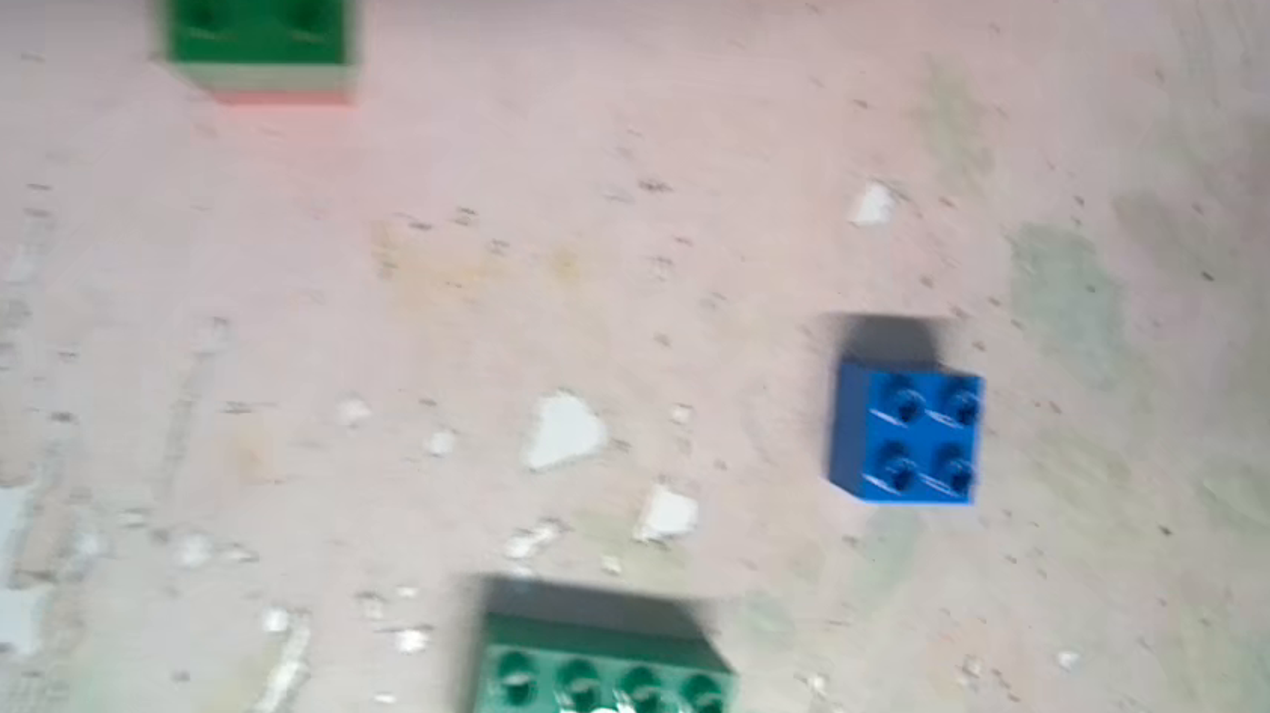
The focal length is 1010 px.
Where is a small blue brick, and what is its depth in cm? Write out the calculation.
Pixel: (902, 437)
Edge pixels: (833, 428), (976, 443)
Span in pixels = √((976 − 833)² + (443 − 428)²) = 144 px
Real span ≈ 3.5 cm
Distance = focal length × real span ÷ span in pixels = 1010 × 3.5 ÷ 144 = 24.5 cm
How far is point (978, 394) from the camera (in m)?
0.257
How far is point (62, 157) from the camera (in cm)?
23.1
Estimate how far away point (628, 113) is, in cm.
25.4
